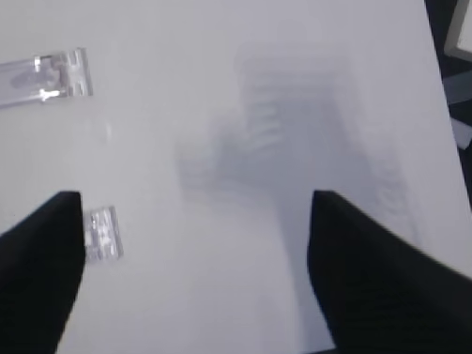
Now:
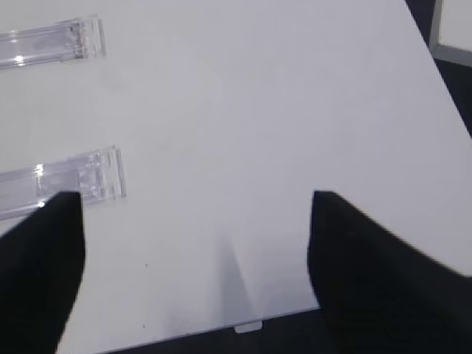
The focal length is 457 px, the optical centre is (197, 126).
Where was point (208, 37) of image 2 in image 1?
[204, 71]
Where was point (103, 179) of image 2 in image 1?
[99, 240]
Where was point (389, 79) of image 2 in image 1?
[394, 127]
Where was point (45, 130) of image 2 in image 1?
[35, 187]
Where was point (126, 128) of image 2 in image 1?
[118, 183]
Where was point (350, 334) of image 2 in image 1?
on the gripper
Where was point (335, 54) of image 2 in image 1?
[340, 96]
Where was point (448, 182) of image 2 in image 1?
[431, 242]
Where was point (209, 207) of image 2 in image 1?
[202, 268]
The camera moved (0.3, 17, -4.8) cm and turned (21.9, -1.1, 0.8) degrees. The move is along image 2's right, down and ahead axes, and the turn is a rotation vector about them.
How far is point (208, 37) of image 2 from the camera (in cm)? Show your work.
Same point in image 1: (204, 71)
Lens distortion: small
Without the rotation = (204, 71) rotated by (-21.9, 1.1, -0.8) degrees = (214, 249)
Parallax in y = 249 - 37 = 212 px
Pixels from centre = 249 - 126 = 123 px
Depth = (focal length * move down - pixels from centre * move ahead) / parallax = (457 * 17 - 123 * (-4.8)) / 212 = (7769 - (-590.4)) / 212 = 8359.4 / 212 = 39.4 cm
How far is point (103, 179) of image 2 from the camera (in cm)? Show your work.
Same point in image 1: (99, 240)
Lens distortion: small
Without the rotation = (99, 240) rotated by (-21.9, 1.1, -0.8) degrees = (93, 458)
Parallax in y = 458 - 179 = 279 px
Pixels from centre = 458 - 126 = 332 px
Depth = (focal length * move down - pixels from centre * move ahead) / parallax = (457 * 17 - 332 * (-4.8)) / 279 = (7769 - (-1593.6)) / 279 = 9362.6 / 279 = 33.6 cm
